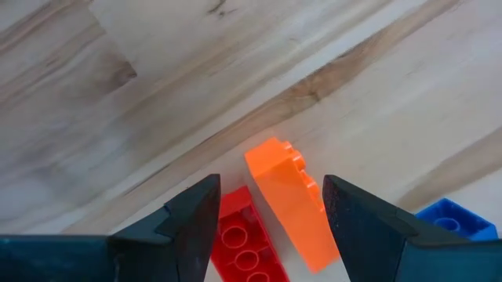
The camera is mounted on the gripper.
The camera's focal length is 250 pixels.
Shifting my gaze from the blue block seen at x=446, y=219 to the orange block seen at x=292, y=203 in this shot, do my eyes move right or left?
left

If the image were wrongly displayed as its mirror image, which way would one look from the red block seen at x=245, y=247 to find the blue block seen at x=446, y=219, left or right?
left

